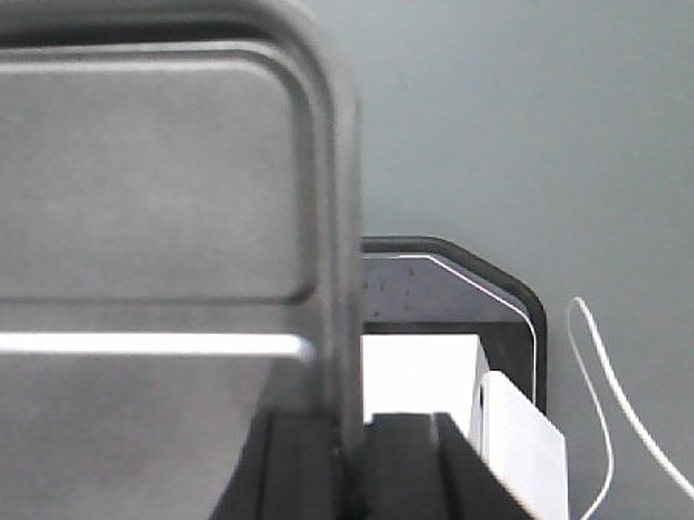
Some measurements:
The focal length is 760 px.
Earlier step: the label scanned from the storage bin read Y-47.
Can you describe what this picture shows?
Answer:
A grey metal tray or panel with rounded corners fills the left side, with dark gripper jaws at the bottom, and to the right a black tray-like object, white box-shaped items and a white cable on a grey-blue surface.
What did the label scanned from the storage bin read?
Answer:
The storage bin's label read Y-47.
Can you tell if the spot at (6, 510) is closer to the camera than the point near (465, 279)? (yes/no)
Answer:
yes
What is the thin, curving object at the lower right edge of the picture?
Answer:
It is a white cable bent into a loop.
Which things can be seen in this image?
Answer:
There is a grey metal tray or panel, a black tray-like object, white box-shaped items, a white cable, dark gripper jaws and a grey-blue surface.
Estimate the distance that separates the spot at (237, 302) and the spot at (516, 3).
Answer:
84.1 cm or so.
